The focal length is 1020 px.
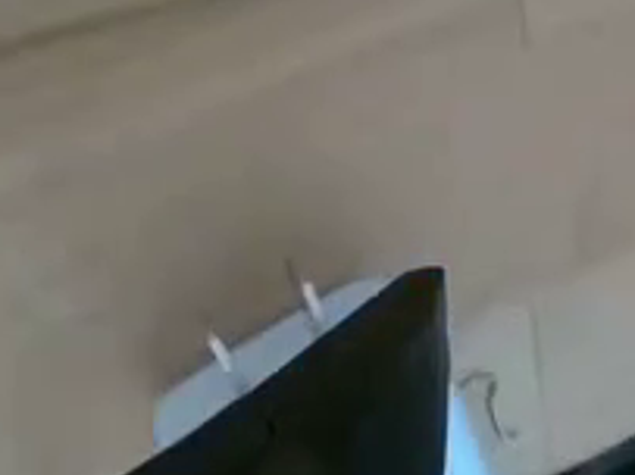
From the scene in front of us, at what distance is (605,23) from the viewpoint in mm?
156

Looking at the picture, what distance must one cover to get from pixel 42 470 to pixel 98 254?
0.111 feet

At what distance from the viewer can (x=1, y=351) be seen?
14.6 centimetres

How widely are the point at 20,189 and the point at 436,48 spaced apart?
59 mm

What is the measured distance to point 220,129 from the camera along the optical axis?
0.14m

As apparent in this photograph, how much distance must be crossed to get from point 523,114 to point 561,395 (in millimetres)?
60

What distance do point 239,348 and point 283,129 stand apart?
0.04 meters

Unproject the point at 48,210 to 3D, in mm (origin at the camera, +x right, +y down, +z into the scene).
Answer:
(-34, -4, 139)

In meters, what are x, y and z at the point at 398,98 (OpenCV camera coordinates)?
(0.012, -0.021, 0.149)

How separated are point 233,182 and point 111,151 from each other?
0.057ft

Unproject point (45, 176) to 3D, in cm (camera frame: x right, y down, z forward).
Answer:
(-3.4, -0.8, 13.7)

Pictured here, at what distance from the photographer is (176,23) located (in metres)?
0.13

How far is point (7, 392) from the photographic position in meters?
0.15

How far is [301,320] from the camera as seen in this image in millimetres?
160

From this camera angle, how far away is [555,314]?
7.07 inches

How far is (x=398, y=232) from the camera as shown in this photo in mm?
160

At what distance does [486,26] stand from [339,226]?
0.04 metres

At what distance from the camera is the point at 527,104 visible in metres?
0.16
